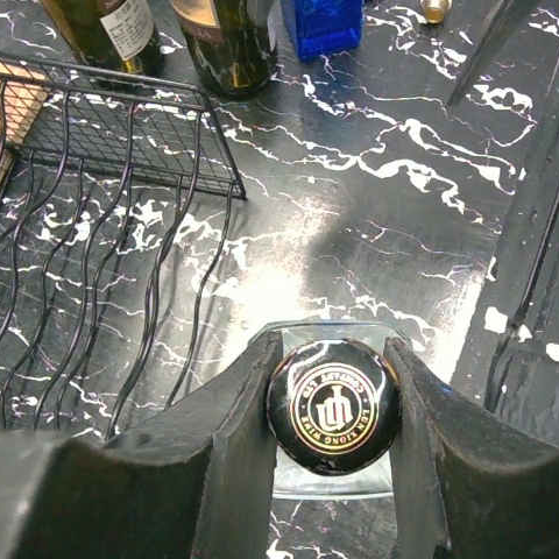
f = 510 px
Someone wants to drag the wine bottle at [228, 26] to the black-and-gold label. Do they drag it right or left in the picture?

Right.

If the robot picked up the black-and-gold label and carried it to the wine bottle, would that object end up farther from the camera or closer to it than where it started?

Farther.

For moving the black-and-gold label to the wine bottle, state the direction in the image: up or down.

Up.

Is the black-and-gold label too broad to fit between fingers with a 3 cm opening? Answer yes or no.

No.

